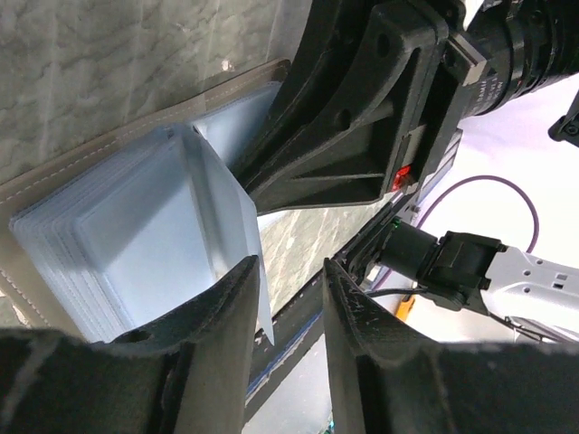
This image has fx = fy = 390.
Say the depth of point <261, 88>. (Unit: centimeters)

The scene depth at point <261, 88> is 20.9 cm.

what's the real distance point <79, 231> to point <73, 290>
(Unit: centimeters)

A string stretched from point <79, 231> to point <73, 290> would measure 2.9 cm.

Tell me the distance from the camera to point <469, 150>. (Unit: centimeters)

The scene depth at point <469, 150> is 68.0 cm.

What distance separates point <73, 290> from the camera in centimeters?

Point <73, 290> has a depth from the camera of 14.7 cm.

